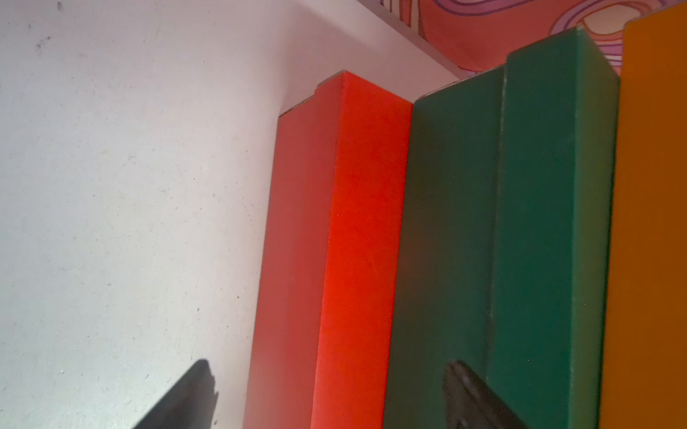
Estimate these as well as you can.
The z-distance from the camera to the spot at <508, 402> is 7.1 in.
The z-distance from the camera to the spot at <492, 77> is 8.4 in.
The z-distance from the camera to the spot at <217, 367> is 11.0 in.
